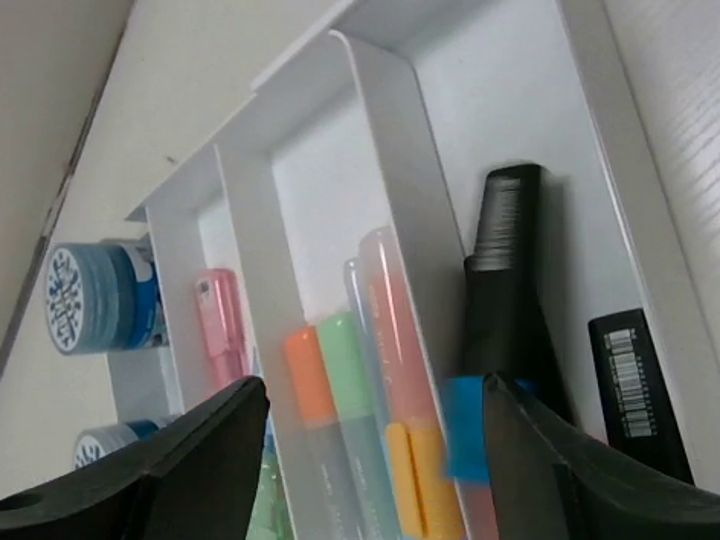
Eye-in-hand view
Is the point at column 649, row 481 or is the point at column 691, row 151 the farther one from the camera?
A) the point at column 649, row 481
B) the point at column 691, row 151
B) the point at column 691, row 151
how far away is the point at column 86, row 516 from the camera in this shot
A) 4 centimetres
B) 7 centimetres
B) 7 centimetres
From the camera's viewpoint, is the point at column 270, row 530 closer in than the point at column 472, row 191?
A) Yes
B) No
B) No
